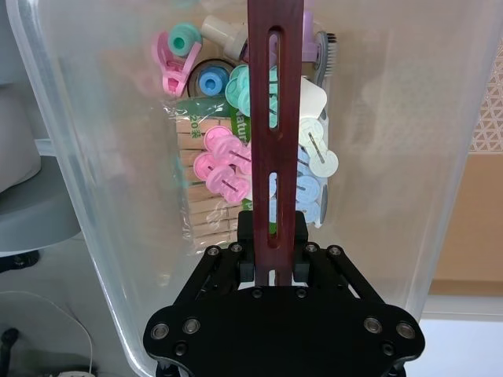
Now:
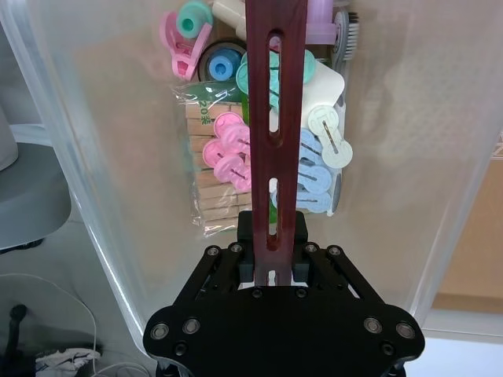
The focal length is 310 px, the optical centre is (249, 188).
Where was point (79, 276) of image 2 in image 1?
[76, 295]
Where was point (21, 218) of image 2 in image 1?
[47, 222]
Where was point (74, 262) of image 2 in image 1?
[71, 281]
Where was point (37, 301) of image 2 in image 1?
[31, 324]
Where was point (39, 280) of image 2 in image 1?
[35, 301]
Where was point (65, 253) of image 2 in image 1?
[63, 271]
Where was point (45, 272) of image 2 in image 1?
[42, 292]
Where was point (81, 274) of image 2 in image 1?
[78, 293]
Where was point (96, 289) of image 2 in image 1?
[93, 308]
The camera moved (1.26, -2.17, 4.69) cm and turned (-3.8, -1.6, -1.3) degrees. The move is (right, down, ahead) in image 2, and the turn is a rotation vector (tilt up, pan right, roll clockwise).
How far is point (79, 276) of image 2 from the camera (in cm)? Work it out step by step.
In image 1: (76, 295)
Lens distortion: small
Without the rotation = (76, 295) rotated by (3.8, 1.6, 1.3) degrees = (88, 267)
Disparity in x = 88 - 79 = 9 px, too small to triangulate
Depth by eye ≈ 125.3 cm
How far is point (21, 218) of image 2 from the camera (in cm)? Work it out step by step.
In image 1: (47, 222)
Lens distortion: small
Without the rotation = (47, 222) rotated by (3.8, 1.6, 1.3) degrees = (60, 197)
Disparity in x = 60 - 21 = 39 px
Pixels from centre = 60 - 249 = -189 px
Depth = (focal length · move right - pixels from centre · move ahead) / disparity = (310 · 1.26 - (-189) · 4.69) / 39 = (390.6 - (-886.41)) / 39 = 1277.01 / 39 = 32.7 cm
